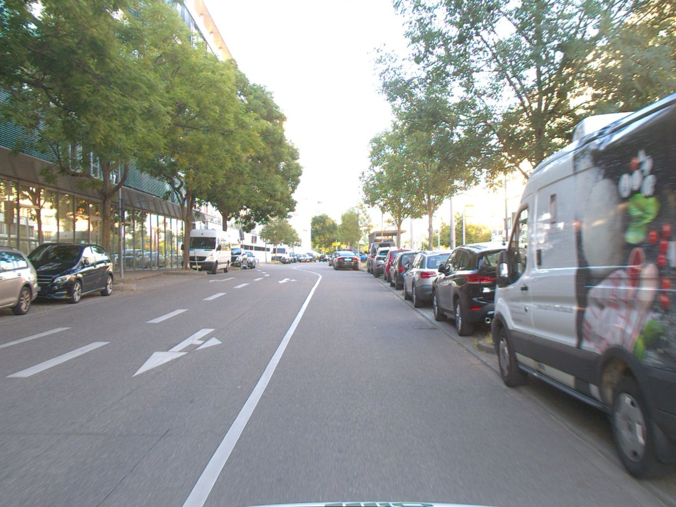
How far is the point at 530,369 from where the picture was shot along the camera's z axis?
7.18 meters

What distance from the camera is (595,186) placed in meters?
5.21

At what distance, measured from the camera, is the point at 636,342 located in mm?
4591

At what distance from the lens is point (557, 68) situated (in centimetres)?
829

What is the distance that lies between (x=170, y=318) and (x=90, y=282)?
17.5ft

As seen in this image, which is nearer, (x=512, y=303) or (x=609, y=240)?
(x=609, y=240)

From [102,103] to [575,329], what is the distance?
39.3ft

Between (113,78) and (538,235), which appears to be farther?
(113,78)

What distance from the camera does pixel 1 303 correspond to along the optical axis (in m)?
14.3

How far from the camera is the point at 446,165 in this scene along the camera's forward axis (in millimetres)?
10559

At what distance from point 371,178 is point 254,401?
28.6 metres

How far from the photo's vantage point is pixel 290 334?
12702 mm

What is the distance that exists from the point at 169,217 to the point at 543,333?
44.5 metres

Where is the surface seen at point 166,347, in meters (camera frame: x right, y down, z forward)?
(-2.70, 1.40, 10.80)

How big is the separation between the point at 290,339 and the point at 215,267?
92.5ft

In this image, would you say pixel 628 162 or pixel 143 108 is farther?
pixel 143 108

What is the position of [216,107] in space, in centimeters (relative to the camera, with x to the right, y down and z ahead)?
(-372, -427, 2097)

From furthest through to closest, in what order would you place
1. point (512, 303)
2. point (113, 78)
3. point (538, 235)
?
point (113, 78) → point (512, 303) → point (538, 235)

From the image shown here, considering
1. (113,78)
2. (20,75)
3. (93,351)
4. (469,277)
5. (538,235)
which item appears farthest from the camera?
(20,75)

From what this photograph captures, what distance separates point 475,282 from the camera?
11891 millimetres

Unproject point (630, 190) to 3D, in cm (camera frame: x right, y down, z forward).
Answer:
(197, -40, 458)

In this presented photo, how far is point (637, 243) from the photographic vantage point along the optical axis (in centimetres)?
454

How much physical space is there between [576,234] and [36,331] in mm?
10484
